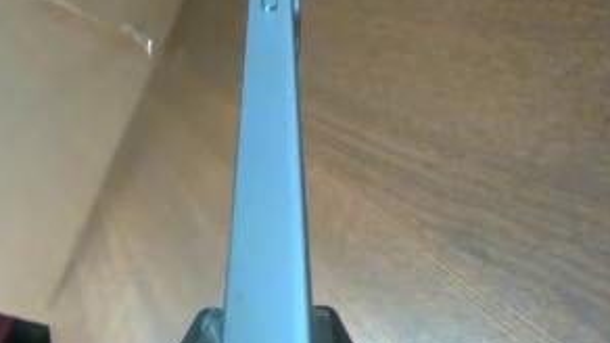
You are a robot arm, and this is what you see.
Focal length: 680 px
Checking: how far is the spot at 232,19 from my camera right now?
67.2 cm
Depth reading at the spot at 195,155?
63.5 cm
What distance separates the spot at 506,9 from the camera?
33.4 cm
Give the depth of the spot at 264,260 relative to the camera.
7.7 cm
